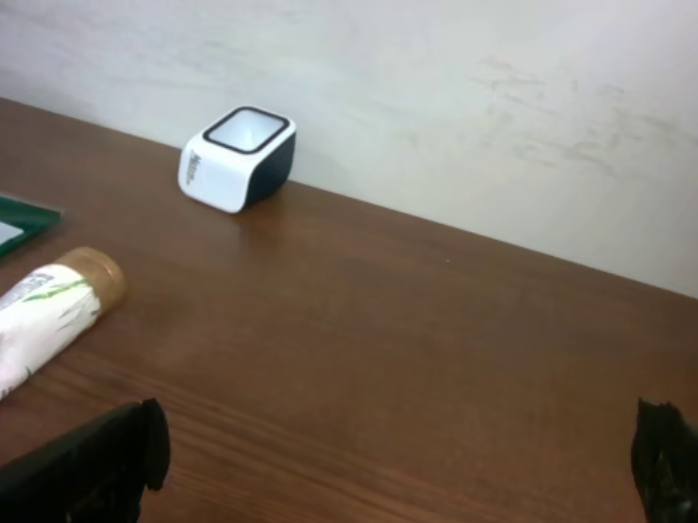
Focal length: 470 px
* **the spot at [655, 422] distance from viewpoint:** 8.3 cm
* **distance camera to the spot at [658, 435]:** 8.1 cm
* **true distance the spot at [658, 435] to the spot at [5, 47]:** 86.1 cm
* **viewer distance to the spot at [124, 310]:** 37.0 cm
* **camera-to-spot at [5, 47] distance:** 68.1 cm
